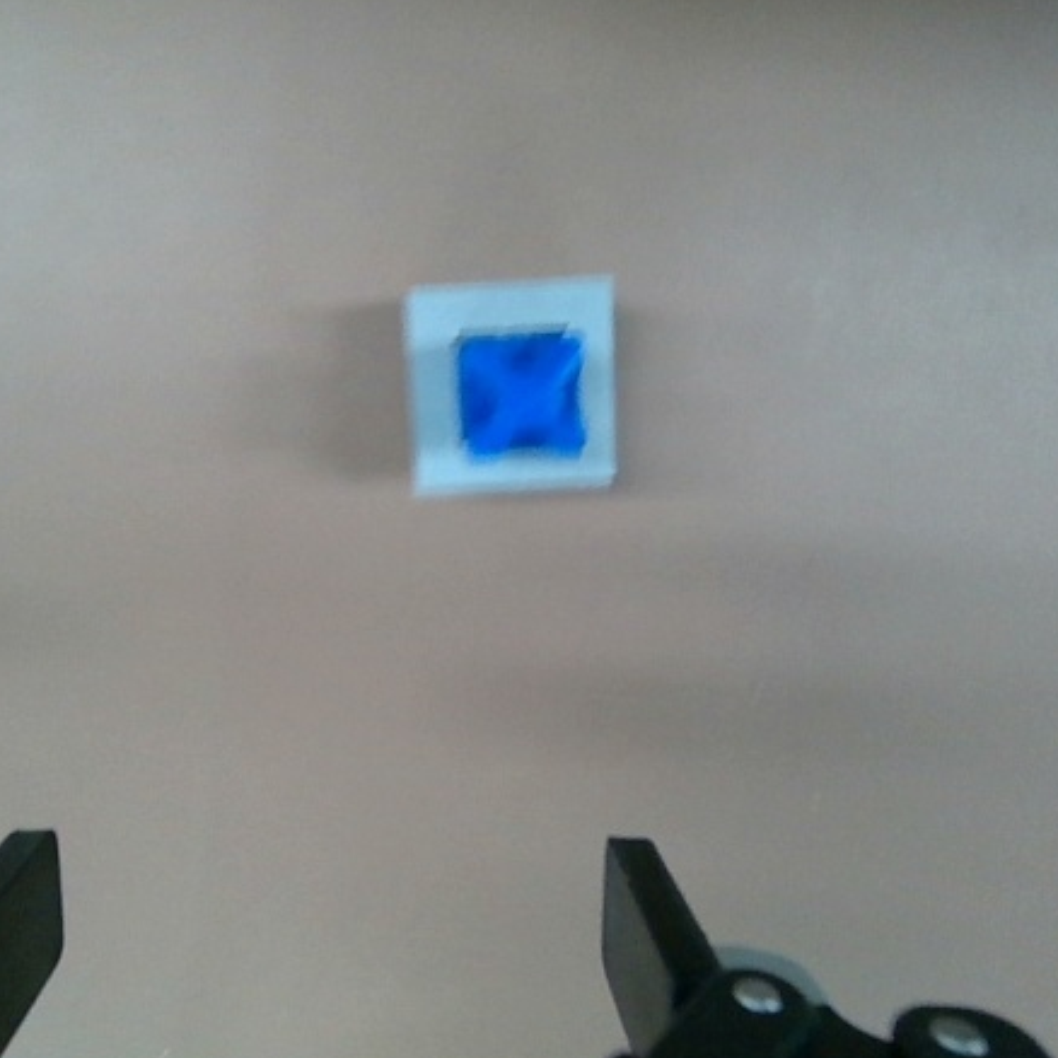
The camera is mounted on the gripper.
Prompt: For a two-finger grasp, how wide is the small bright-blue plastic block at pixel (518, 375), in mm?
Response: about 52 millimeters

